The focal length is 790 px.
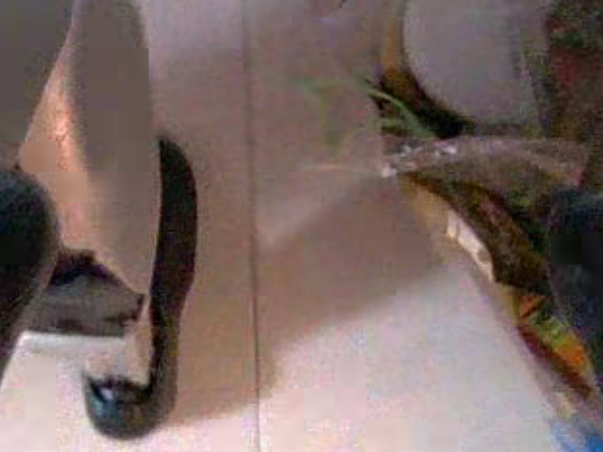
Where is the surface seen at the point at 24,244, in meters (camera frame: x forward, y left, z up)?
(0.089, 0.032, -0.002)

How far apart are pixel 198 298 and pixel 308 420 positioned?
114 mm

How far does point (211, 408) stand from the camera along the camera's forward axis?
1.865 ft

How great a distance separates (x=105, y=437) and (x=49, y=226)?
502 millimetres

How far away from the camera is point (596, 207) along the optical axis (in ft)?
0.321

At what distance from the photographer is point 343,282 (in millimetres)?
566

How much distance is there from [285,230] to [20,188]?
0.478 m

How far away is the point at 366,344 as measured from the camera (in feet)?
1.863

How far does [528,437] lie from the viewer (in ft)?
1.902

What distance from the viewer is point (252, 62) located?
557 millimetres

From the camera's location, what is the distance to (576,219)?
0.328 feet

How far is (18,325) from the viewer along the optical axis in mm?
93

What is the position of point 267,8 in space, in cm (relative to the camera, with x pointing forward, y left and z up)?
(55.2, 2.4, 15.8)

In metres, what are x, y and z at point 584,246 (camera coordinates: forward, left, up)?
(0.098, -0.034, -0.002)

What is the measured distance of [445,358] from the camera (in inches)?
22.48

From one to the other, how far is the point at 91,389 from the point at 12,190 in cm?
41.9
